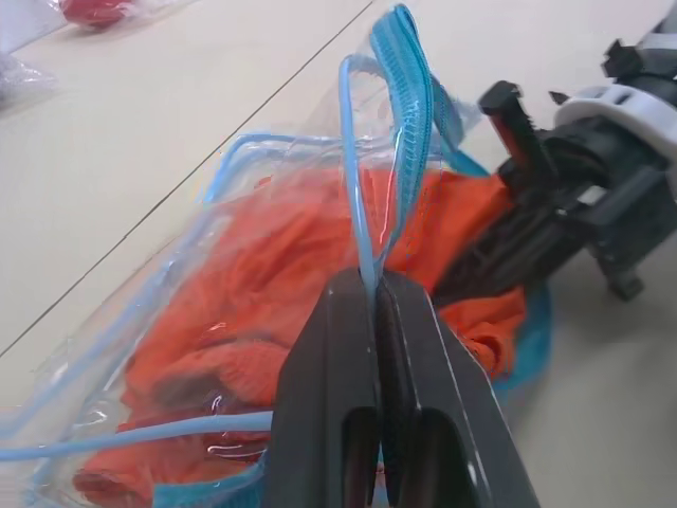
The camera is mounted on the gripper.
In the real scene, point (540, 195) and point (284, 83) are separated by 297 millimeters, point to point.
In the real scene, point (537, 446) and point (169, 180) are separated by 299 millimeters, point to point.
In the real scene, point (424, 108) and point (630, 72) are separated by 123 millimeters, point to point.
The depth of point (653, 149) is 154 millimeters.
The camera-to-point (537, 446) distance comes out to 157 millimeters.
